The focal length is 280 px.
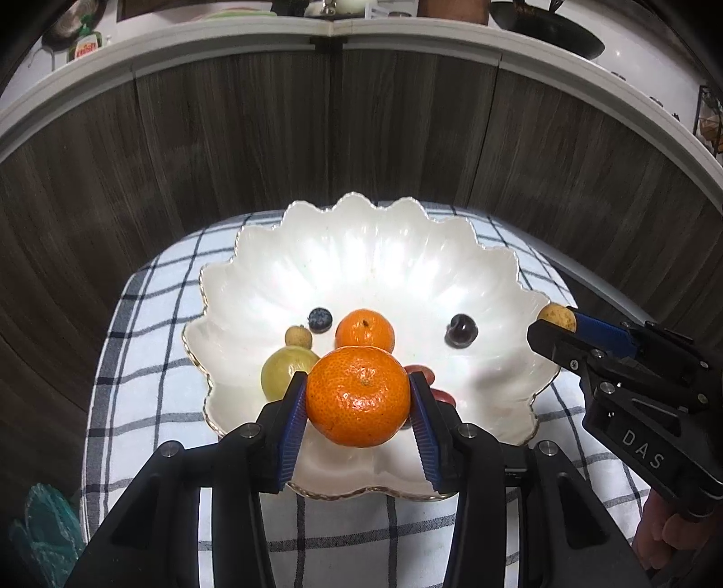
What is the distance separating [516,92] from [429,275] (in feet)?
1.29

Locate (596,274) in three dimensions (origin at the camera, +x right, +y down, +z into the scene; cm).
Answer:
(49.3, -6.9, 41.7)

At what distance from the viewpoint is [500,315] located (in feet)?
0.77

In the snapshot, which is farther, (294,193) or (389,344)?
(294,193)

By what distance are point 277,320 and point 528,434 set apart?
216 mm

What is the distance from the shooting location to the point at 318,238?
28.0 cm

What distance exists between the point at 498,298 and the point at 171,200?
1.683 ft

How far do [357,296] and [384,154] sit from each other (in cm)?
45.0

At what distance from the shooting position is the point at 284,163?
558 mm

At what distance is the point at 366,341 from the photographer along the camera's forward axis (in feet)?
0.66

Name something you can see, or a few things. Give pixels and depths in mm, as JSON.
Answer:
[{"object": "mandarin", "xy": [357, 395], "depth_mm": 97}, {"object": "blue-checked cloth", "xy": [149, 361], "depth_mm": 208}, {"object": "white scalloped bowl", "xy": [361, 252], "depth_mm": 294}]

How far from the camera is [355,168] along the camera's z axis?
0.64 metres

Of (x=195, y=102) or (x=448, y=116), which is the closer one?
(x=195, y=102)

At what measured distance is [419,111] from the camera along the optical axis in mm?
447

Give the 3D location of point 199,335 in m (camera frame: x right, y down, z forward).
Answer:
(-0.108, 0.019, 0.166)

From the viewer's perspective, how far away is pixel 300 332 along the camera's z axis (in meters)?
0.22

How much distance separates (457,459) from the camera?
2.62 inches

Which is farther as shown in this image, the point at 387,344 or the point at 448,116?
the point at 448,116
